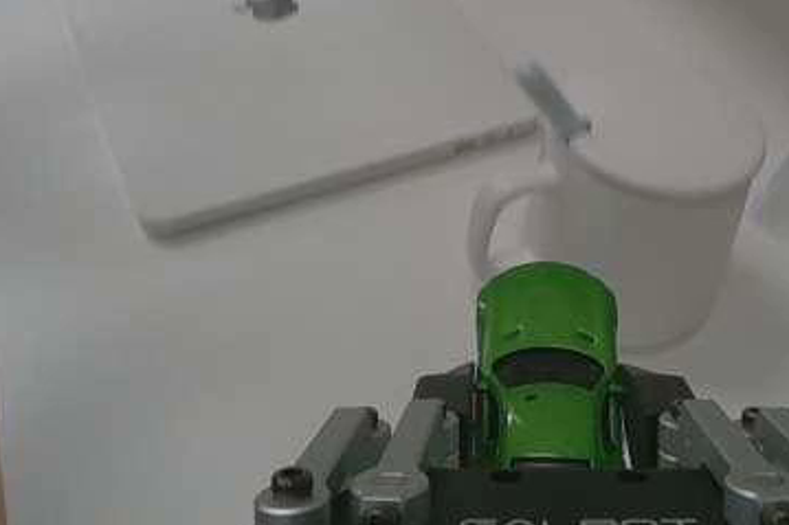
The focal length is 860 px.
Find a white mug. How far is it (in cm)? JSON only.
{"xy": [636, 203], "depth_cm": 32.3}
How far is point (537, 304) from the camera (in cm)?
21.7
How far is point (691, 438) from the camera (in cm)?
16.4
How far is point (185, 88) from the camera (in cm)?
46.4
